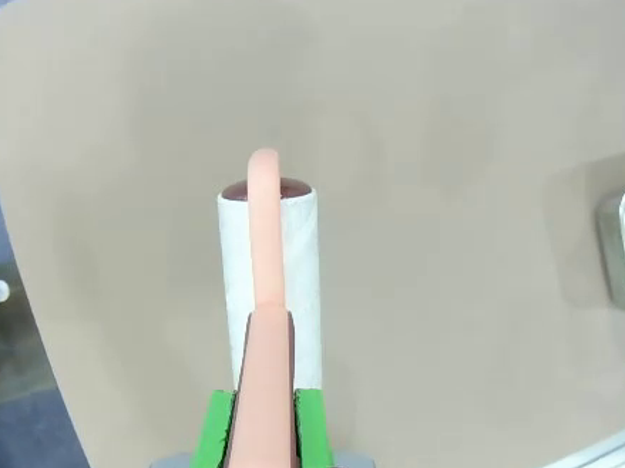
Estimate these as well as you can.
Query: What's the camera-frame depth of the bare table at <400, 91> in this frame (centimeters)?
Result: 43.9 cm.
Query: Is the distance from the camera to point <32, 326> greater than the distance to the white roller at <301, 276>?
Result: Yes.
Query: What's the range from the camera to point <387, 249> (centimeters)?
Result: 43.8 cm.
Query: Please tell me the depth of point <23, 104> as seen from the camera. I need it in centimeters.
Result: 42.4 cm.
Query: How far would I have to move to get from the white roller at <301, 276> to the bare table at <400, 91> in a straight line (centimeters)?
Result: 28.2 cm.
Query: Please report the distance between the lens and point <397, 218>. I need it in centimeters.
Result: 43.8 cm.
